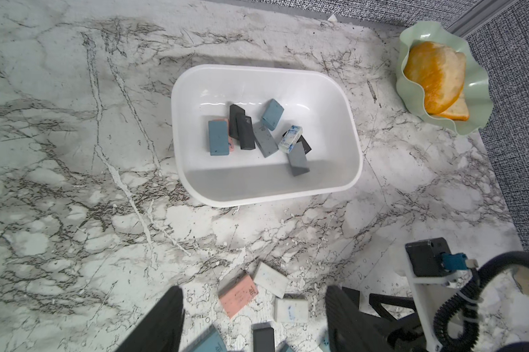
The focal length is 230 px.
**how far left or right do the fingers have to go to be in line with the storage box seen at <255, 180>**
0.8 cm right.

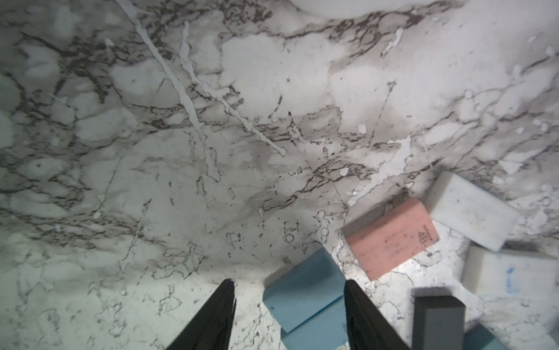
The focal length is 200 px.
**how far left or right do the fingers have to go to be in line with the white eraser seen at <472, 209>
A. 9.6 cm right B. 9.6 cm left**
A

